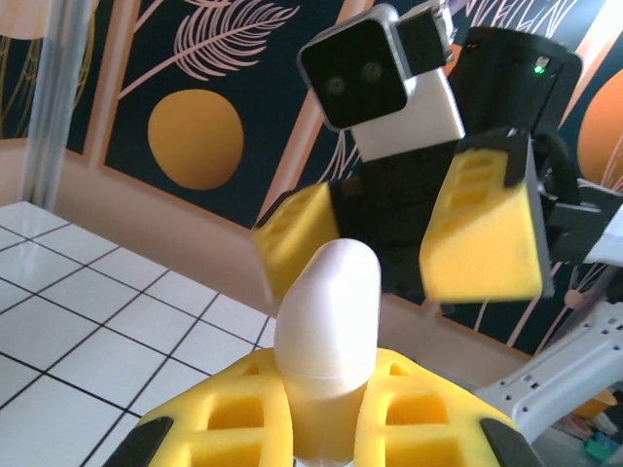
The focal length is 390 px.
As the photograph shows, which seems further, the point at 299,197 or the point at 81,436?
the point at 81,436

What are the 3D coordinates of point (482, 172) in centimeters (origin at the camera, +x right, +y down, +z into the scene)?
(5.8, -2.1, 12.8)

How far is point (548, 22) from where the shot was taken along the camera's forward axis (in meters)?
0.574

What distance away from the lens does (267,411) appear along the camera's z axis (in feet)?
0.215

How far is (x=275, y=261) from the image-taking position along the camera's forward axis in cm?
13.7

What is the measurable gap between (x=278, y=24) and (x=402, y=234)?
0.551 m

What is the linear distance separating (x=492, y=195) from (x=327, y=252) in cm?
5.6

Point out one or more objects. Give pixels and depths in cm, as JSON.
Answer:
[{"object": "glossy white oval charging case", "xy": [325, 311], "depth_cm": 7.5}]

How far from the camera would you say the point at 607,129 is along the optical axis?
0.613m

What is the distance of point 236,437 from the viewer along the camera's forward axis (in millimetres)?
59

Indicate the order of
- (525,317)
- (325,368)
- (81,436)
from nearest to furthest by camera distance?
(325,368) → (81,436) → (525,317)

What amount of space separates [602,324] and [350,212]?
364mm

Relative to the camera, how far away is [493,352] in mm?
744

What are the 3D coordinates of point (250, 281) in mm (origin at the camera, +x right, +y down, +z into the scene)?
(-116, 90, 757)

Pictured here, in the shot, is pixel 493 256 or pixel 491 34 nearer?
pixel 493 256

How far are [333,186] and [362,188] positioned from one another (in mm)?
19

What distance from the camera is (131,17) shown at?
634 millimetres

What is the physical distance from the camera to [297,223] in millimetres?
156
